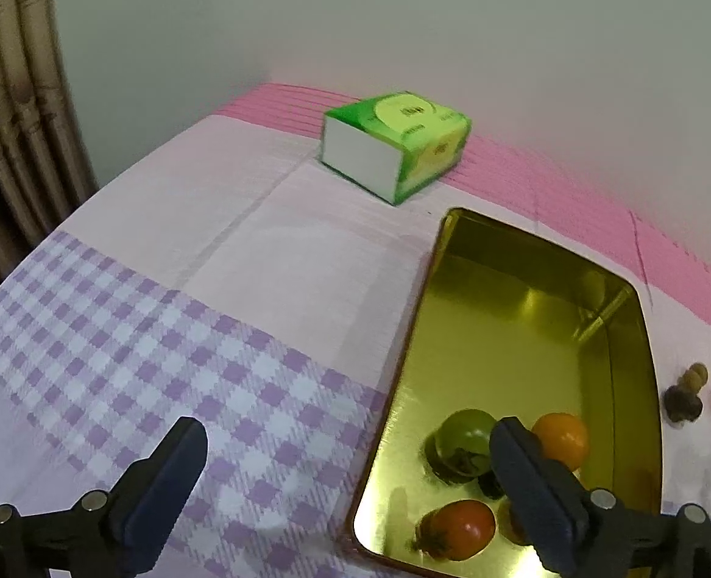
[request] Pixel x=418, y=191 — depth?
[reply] 36.2 centimetres
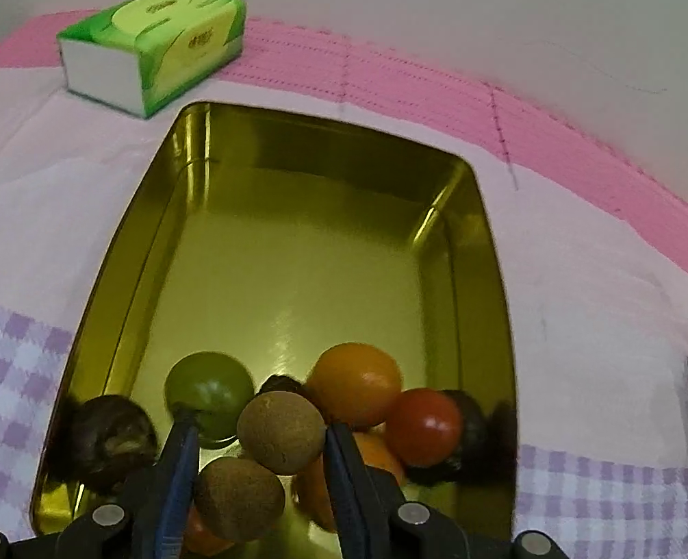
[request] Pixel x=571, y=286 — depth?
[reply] 29.1 centimetres
